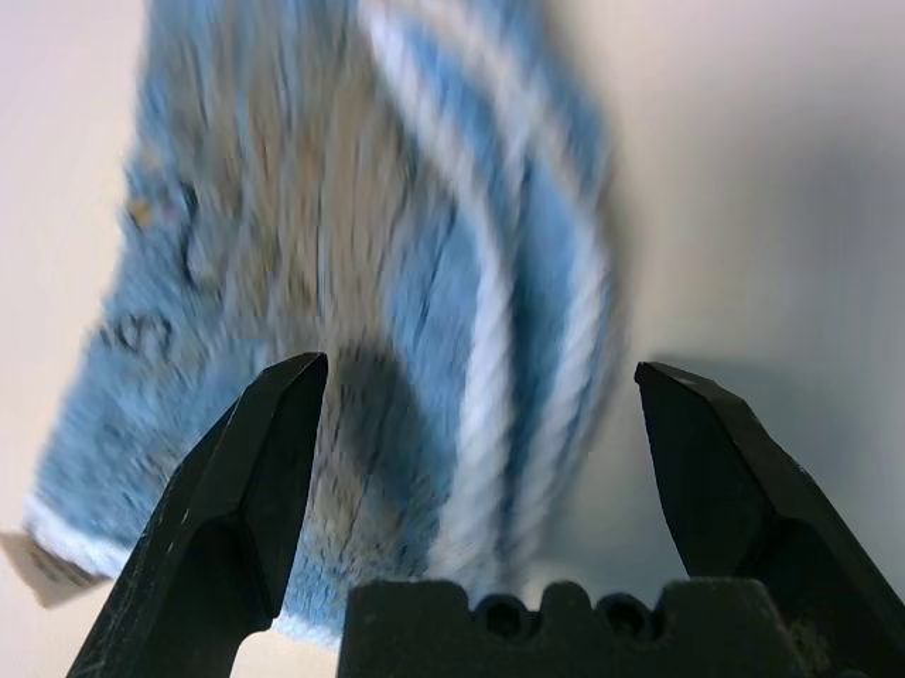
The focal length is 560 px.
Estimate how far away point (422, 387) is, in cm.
13.4
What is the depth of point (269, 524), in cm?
8.5
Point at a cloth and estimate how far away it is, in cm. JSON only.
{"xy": [403, 257], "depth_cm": 13.0}
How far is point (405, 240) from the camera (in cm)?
13.0
